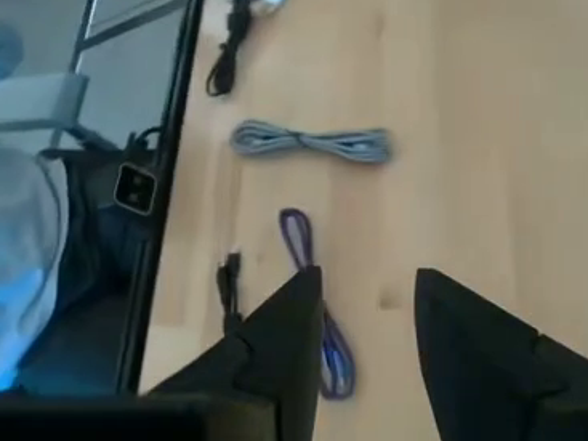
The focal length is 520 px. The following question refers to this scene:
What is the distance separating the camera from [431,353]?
95mm

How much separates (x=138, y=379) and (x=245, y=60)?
328mm

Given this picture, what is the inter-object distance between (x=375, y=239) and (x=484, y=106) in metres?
0.128

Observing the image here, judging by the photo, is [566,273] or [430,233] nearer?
[566,273]

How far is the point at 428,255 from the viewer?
36.5 centimetres

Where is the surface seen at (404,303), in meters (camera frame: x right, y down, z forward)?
(0.078, 0.058, 0.364)

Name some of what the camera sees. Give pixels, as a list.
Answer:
- purple cable (335, 364)
- grey cable (313, 143)

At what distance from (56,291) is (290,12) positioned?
469 millimetres

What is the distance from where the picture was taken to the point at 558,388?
6.0cm

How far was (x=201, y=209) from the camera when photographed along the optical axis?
506mm

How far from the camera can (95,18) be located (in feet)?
8.342

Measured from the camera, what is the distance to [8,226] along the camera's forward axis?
27.13 inches

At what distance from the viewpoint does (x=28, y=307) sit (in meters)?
0.700

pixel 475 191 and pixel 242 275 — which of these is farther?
pixel 242 275

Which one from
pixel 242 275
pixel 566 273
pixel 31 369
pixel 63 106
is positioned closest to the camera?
pixel 566 273

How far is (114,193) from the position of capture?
0.498m

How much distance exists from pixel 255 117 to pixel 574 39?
0.283 metres

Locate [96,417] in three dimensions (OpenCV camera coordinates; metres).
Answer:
(-0.013, 0.013, 0.036)
